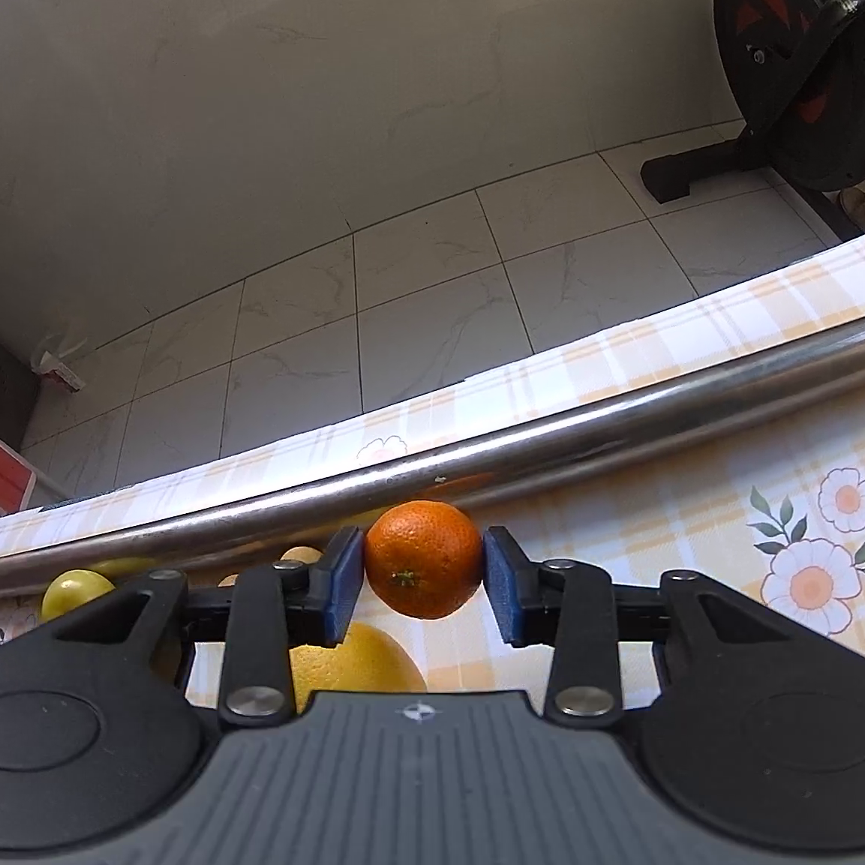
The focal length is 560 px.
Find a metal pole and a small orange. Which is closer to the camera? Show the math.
Metal pole: at (572, 433), depth ≈ 20.3 cm
Small orange: at (423, 558), depth ≈ 12.3 cm
Comparison: 12.3 < 20.3
Answer: small orange
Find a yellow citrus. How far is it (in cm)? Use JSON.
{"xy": [363, 665], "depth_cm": 15.4}
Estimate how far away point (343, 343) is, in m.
1.057
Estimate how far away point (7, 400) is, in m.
1.287
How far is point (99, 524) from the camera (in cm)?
31.1
